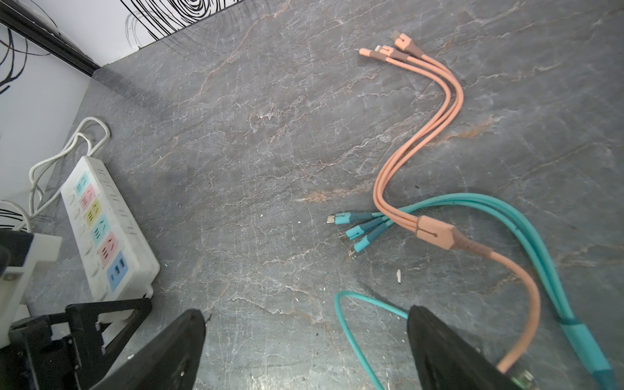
**Please tell me whether the spot at column 342, row 369 or the spot at column 391, row 79 is farther from the camera.**
The spot at column 391, row 79

**Checking: how far is the spot at column 555, row 331 from my camera right now in mm?**
Roughly 129 mm

**Estimate depth: the spot at column 336, row 113. Give it in mm.**
Roughly 234 mm

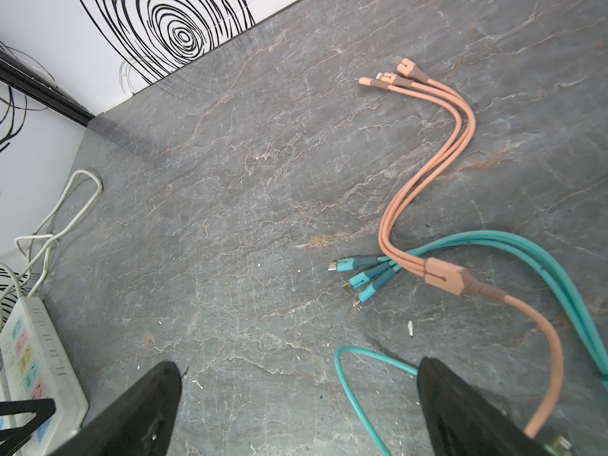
**Please tell me whether the spot at column 268, row 186 or the spot at column 76, row 253 is farther from the camera.**
The spot at column 76, row 253

**Checking: how far is the spot at column 222, row 423 from my camera right now in mm?**
Roughly 222 mm

**Estimate depth: the spot at column 33, row 169. Give it in mm.**
Roughly 604 mm

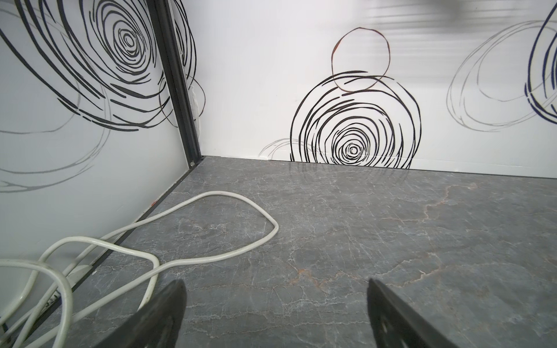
**Please tell me whether the spot at column 246, row 134 or the spot at column 262, row 30 is farther from the camera.**
The spot at column 246, row 134

**Checking: how far is the spot at column 423, row 110 from my camera right now in mm?**
Roughly 445 mm

**Estimate depth: the spot at column 496, row 320. Give it in mm.**
Roughly 199 mm

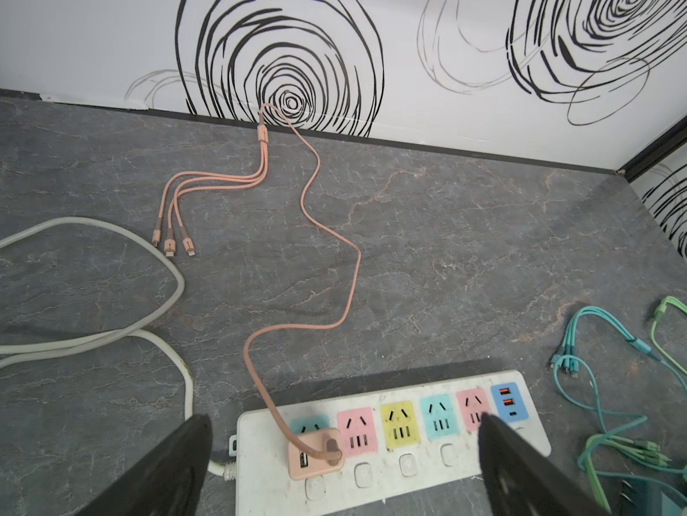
**Please tell me whether the spot at column 318, row 306 or the spot at column 590, row 287 is farther from the camera.**
The spot at column 590, row 287

**Checking: how far is the spot at column 245, row 199 from my camera right now in mm?**
Roughly 393 mm

**Estimate depth: the spot at column 520, row 62. Give it in mm.**
Roughly 465 mm

